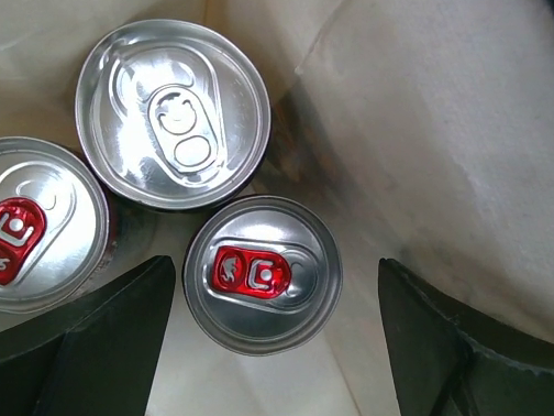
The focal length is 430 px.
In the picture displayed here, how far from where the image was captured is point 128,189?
0.122 m

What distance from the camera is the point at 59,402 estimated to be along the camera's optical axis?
8.0cm

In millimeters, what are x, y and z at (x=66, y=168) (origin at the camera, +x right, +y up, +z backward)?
(-62, 12, -129)

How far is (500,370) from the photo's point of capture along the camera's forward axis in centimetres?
6.1

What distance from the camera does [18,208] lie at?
126 millimetres

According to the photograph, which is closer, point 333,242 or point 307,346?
point 333,242

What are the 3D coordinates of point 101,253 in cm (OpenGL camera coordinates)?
(-5.3, -1.4, -13.2)

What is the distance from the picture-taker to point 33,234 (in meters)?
0.127

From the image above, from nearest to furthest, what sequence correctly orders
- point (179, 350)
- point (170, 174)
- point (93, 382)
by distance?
point (93, 382) < point (170, 174) < point (179, 350)

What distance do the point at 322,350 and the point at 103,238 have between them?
0.612ft

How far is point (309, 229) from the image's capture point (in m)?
0.135

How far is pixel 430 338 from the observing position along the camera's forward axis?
91 millimetres

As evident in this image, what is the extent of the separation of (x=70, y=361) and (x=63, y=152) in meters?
0.067

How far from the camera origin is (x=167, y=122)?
121mm

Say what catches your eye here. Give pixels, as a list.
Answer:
- canvas bag (467, 149)

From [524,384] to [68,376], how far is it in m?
0.078

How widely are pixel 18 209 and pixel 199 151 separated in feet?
0.181

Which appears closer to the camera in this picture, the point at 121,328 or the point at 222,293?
the point at 121,328
